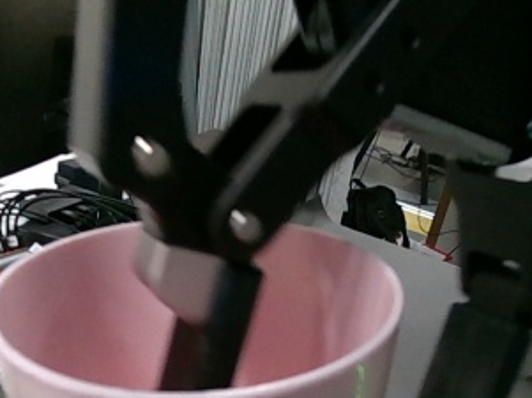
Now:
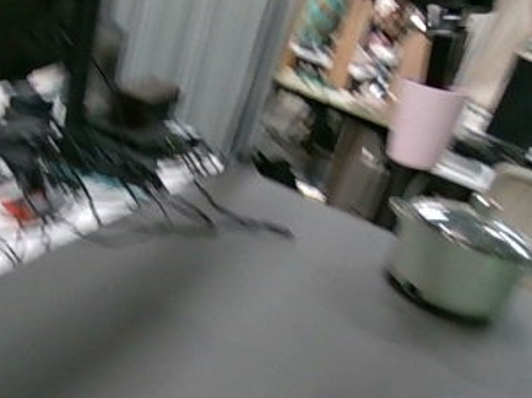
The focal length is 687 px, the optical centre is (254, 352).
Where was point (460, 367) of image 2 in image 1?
out of view
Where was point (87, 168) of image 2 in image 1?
hidden
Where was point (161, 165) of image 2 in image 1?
hidden
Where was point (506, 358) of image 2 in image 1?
out of view
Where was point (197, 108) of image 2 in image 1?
hidden
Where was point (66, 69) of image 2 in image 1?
hidden
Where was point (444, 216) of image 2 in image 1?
out of view
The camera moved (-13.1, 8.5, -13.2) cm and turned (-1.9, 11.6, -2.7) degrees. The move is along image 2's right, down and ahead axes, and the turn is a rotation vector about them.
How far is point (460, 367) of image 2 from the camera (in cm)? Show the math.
In image 1: out of view, so can't triangulate
Depth ≈ 106.2 cm
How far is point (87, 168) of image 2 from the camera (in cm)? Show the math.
In image 1: hidden, so can't triangulate
Depth ≈ 121.6 cm
